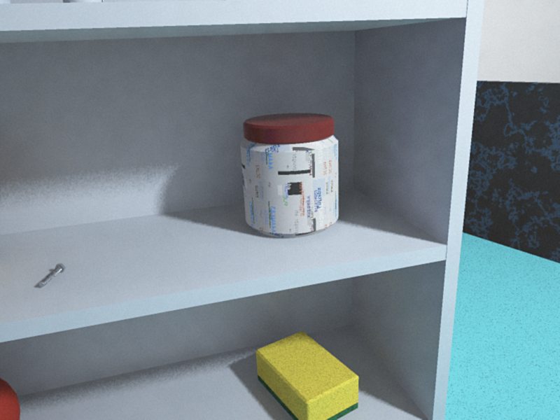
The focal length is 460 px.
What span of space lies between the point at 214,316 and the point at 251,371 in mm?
73

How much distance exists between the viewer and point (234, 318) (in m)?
0.528

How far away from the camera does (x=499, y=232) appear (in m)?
1.176

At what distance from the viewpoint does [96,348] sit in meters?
0.491

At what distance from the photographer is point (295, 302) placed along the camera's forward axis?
1.790 feet

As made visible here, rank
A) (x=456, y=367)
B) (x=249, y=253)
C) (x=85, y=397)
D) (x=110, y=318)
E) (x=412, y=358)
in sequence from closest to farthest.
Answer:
(x=110, y=318)
(x=249, y=253)
(x=412, y=358)
(x=85, y=397)
(x=456, y=367)

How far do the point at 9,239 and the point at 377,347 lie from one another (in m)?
0.391

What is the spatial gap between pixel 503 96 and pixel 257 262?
38.23 inches

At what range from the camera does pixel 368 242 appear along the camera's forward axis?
375 mm

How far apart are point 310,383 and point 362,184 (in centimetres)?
21.1

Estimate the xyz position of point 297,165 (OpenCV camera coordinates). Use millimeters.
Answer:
(14, -35, 365)

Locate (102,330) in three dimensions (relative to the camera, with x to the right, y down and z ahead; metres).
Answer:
(-0.189, 0.128, 0.487)

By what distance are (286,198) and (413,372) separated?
0.718 feet

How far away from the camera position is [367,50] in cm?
44.7

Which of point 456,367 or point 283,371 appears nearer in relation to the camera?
point 283,371

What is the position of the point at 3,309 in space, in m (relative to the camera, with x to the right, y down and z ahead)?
(-0.181, 0.065, 0.299)

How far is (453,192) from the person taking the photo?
1.146ft

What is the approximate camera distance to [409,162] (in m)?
0.400

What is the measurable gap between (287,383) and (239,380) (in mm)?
81

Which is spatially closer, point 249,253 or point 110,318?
point 110,318

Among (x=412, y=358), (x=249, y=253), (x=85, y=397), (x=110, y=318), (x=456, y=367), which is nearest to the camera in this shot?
(x=110, y=318)

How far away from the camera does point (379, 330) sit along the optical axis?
1.654 feet
